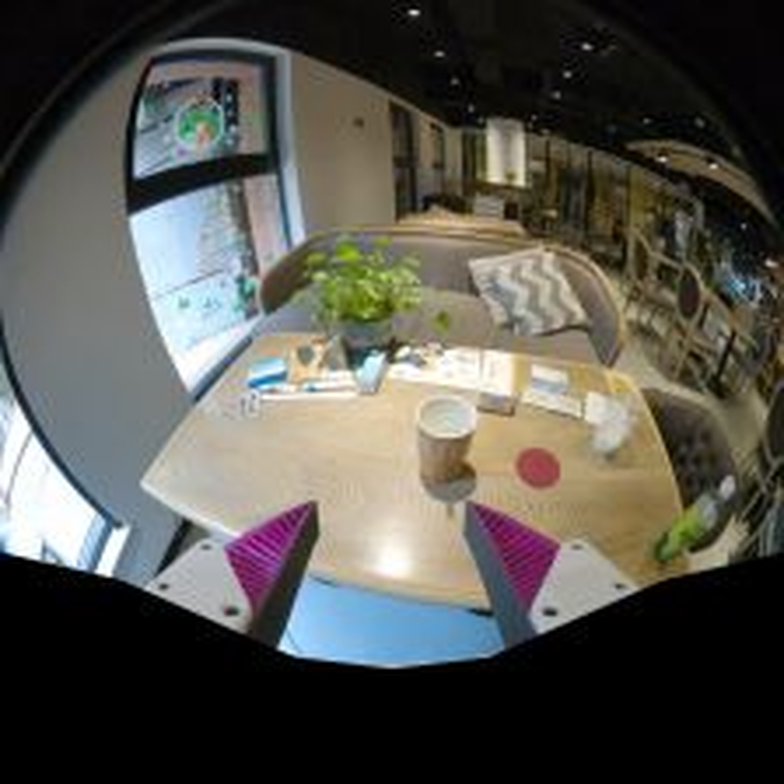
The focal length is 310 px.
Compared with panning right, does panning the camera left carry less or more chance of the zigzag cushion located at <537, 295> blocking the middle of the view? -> Less
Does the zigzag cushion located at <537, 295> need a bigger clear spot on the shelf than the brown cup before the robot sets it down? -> Yes
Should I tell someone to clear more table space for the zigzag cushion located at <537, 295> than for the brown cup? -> Yes
